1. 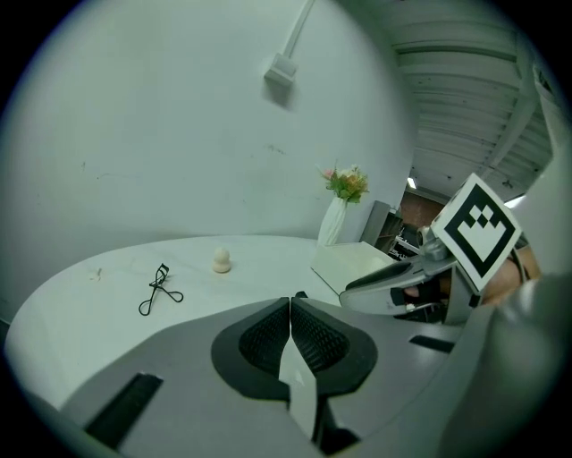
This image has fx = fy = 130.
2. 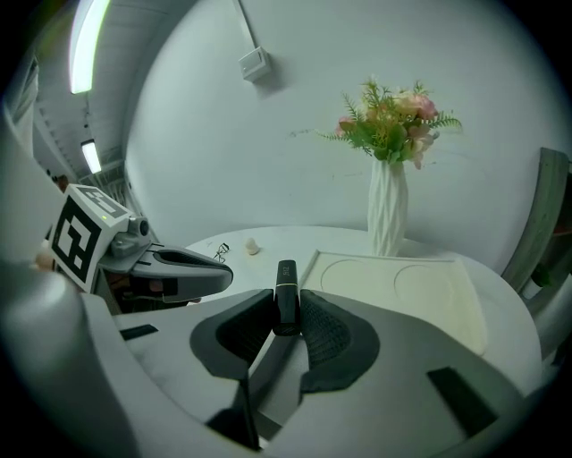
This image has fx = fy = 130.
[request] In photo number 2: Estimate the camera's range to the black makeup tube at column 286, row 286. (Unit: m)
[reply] The depth is 0.117 metres.
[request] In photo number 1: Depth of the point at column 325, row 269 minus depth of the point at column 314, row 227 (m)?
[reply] Just about -0.329 metres.
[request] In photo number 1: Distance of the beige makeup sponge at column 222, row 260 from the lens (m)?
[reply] Somewhere near 0.268 metres.
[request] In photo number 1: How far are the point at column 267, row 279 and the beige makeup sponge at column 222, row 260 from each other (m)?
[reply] Straight line: 0.109 metres.
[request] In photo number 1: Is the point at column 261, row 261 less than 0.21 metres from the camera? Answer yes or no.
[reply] No.
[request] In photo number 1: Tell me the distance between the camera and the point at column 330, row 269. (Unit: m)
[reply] 0.321 metres from the camera.
